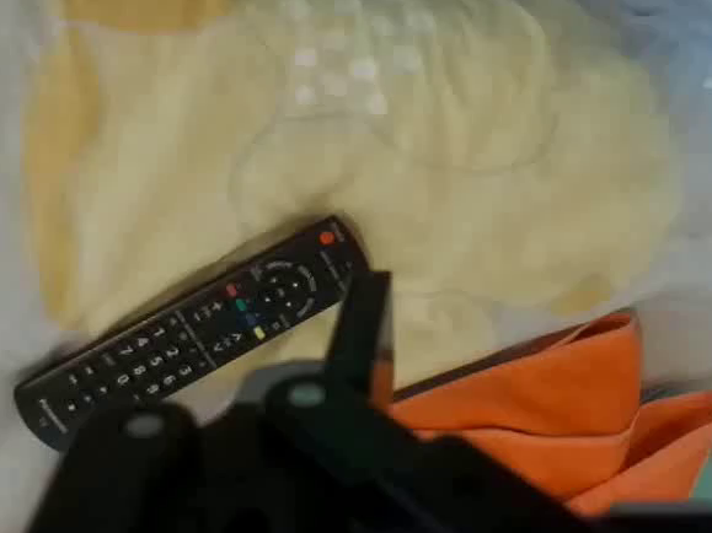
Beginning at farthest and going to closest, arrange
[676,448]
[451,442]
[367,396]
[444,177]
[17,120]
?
1. [676,448]
2. [444,177]
3. [17,120]
4. [367,396]
5. [451,442]

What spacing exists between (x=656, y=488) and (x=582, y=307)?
13.8 centimetres

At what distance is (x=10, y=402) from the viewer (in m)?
0.55

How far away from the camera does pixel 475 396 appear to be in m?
0.57

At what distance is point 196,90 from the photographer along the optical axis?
1.679 ft

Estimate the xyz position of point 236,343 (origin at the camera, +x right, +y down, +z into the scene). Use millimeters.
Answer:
(-69, 45, 548)

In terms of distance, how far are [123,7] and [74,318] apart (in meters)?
0.18

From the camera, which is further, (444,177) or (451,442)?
(444,177)

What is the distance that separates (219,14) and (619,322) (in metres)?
0.33

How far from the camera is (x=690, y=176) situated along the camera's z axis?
577mm

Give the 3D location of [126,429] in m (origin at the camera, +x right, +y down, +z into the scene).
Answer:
(-0.026, 0.019, 0.110)

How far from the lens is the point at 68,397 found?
21.37 inches

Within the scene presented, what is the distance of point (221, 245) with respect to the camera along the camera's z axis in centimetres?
53.8

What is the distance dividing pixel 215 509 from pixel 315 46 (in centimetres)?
42.9

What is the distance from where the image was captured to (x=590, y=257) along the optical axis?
57.9 cm

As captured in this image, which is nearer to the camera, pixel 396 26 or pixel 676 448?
pixel 396 26

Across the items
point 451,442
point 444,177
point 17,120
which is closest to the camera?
point 451,442

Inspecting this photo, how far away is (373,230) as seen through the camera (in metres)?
0.55

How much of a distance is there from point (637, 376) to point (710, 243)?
103 millimetres

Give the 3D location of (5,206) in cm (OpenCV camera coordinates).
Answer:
(-19.0, -3.4, 51.9)

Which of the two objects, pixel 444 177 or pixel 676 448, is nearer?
pixel 444 177

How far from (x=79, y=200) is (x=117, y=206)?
21 mm

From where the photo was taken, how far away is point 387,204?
54.7 centimetres
